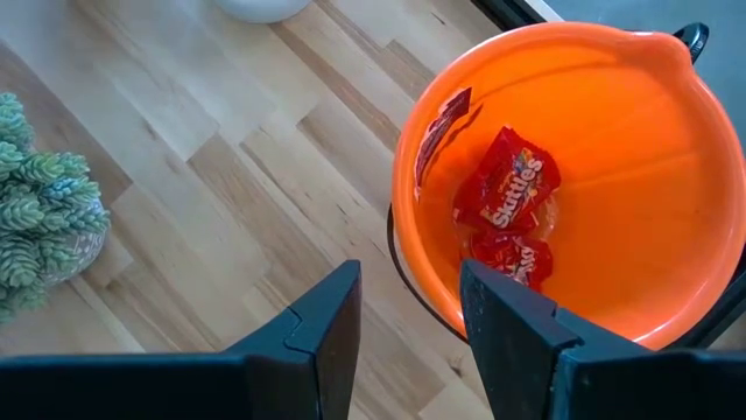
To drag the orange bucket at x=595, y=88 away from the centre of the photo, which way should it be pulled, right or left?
Right.
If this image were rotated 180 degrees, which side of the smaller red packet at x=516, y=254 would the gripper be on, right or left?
Right.
